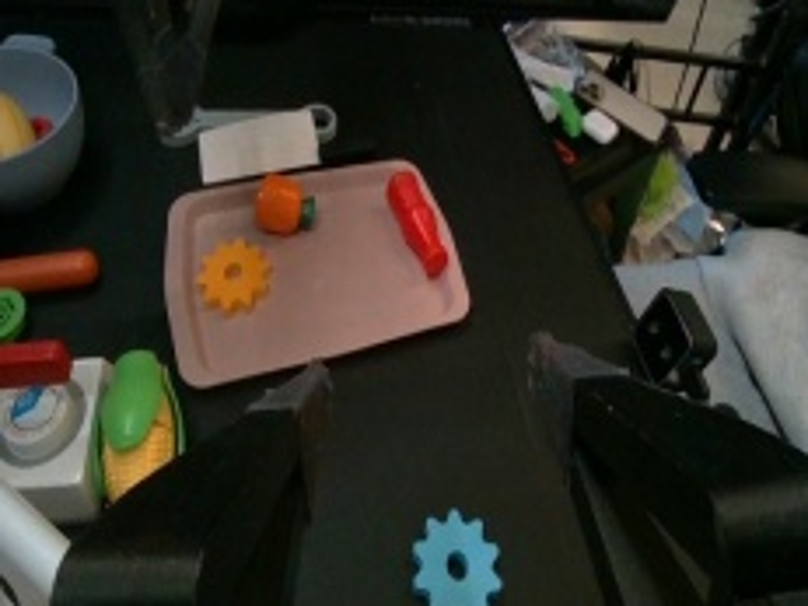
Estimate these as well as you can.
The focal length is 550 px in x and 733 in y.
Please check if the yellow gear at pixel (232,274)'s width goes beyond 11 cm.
No
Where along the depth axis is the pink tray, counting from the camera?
43.4 cm
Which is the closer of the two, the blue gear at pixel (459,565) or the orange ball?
The blue gear
